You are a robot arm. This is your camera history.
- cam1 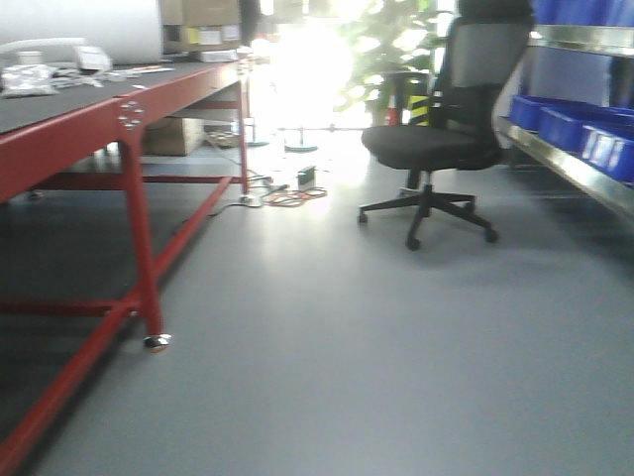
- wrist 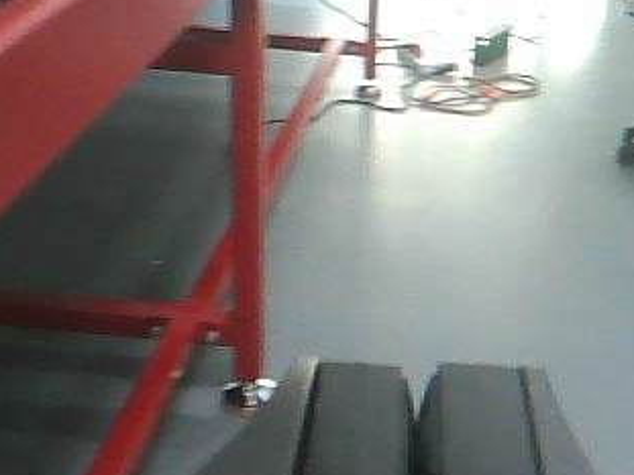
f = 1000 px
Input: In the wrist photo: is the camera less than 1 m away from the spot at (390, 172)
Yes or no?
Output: no
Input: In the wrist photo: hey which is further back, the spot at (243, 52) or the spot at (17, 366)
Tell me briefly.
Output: The spot at (17, 366), by depth.
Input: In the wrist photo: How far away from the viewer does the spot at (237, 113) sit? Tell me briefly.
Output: Roughly 1.24 m.
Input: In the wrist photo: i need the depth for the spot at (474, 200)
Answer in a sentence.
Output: I'd say 2.13 m.
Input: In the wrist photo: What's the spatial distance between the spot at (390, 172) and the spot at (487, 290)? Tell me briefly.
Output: About 0.52 m.
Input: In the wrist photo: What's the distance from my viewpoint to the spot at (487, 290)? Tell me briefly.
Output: Depth: 1.82 m.
